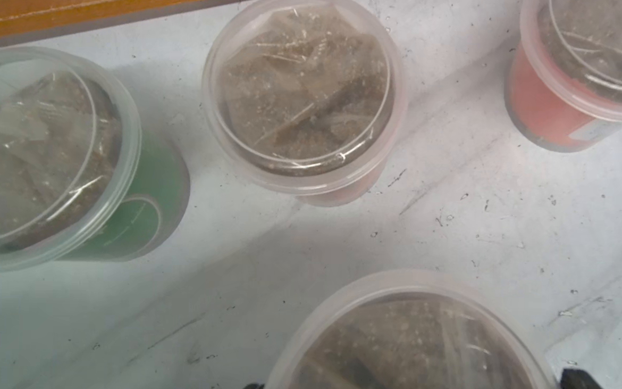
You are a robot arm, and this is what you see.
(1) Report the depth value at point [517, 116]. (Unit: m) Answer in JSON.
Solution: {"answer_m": 0.169}
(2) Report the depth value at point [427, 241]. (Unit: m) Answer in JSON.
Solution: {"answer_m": 0.171}
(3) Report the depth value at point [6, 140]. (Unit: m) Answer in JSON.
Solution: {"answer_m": 0.152}
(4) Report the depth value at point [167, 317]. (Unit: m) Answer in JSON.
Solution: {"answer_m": 0.186}
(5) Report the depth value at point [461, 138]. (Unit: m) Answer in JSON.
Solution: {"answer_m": 0.180}
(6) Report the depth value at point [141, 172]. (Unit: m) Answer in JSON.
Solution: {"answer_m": 0.156}
